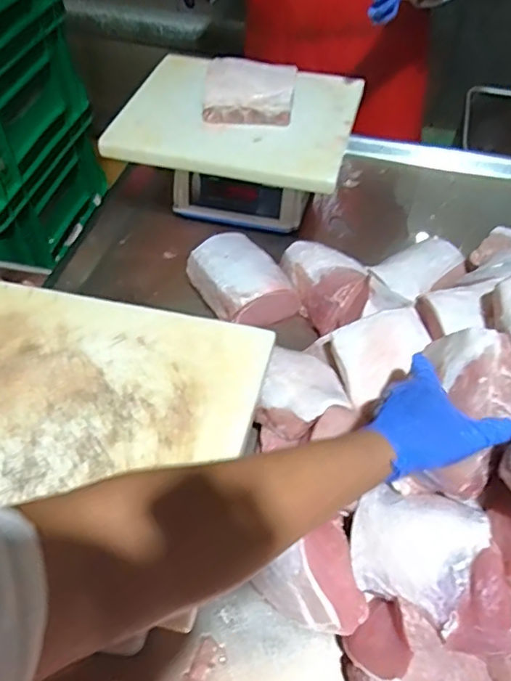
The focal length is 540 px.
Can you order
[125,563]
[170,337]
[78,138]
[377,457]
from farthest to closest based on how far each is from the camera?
1. [78,138]
2. [170,337]
3. [377,457]
4. [125,563]

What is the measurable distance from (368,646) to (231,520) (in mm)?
270

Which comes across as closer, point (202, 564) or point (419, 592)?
point (202, 564)

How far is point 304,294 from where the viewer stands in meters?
0.837

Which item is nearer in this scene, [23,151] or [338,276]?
[338,276]

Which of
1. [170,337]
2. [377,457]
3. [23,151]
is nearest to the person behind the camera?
[377,457]

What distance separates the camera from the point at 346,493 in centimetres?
38.5

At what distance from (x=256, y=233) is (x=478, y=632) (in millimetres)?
708

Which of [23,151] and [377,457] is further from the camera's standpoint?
[23,151]

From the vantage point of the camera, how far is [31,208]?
49.19 inches

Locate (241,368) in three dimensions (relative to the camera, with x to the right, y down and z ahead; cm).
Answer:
(-1.5, 2.9, 56.1)

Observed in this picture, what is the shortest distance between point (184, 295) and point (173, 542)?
597 mm

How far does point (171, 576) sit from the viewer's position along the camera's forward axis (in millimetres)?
307

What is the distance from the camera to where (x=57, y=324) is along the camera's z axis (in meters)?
0.608

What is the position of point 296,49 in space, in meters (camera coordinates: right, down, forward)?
(0.094, -0.669, 1.241)

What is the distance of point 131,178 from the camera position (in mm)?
1018

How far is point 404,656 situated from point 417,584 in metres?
0.059

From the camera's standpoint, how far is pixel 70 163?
1.402 metres

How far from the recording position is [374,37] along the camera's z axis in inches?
45.63

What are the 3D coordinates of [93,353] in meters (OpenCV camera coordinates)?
(-0.177, 0.014, 0.590)

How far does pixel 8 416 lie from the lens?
531 millimetres

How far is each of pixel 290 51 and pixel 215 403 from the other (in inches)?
40.54

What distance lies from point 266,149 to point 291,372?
39.2 centimetres
